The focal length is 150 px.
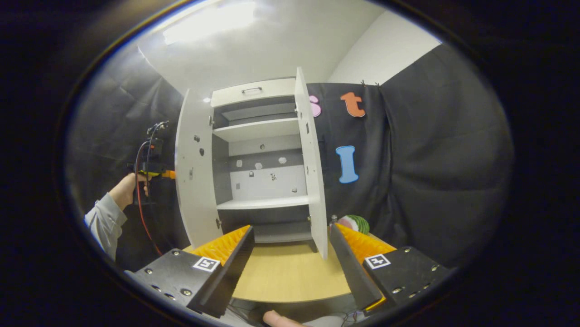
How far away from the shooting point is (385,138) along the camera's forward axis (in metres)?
0.947

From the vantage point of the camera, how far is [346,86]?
1.033 meters

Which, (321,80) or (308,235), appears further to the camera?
(321,80)

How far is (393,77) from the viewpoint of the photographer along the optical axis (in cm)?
76.5

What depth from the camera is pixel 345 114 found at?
1018mm

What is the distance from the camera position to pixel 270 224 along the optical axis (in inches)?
35.78

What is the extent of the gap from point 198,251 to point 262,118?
3.292ft

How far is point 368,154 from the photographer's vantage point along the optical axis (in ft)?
3.218

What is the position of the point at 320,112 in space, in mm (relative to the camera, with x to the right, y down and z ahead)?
(227, -486, 1049)

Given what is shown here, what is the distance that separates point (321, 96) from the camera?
41.78 inches

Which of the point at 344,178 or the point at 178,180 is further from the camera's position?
the point at 344,178

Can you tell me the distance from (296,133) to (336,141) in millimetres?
317

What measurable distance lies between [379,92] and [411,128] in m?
0.513

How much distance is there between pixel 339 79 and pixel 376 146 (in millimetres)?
1718

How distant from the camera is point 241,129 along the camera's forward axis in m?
0.720

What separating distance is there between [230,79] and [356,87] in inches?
76.26

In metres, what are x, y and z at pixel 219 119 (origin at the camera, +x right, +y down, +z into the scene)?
(-0.440, -0.331, 0.772)

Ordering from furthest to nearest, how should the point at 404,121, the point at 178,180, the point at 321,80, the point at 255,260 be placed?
the point at 321,80, the point at 404,121, the point at 255,260, the point at 178,180

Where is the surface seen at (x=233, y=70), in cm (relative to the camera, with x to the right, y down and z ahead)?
(-87.8, -167.5, 161.4)

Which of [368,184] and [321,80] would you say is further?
[321,80]

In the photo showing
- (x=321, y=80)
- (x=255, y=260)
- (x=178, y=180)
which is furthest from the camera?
(x=321, y=80)

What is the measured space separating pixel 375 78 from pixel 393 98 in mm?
472

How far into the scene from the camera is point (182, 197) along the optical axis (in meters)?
0.384
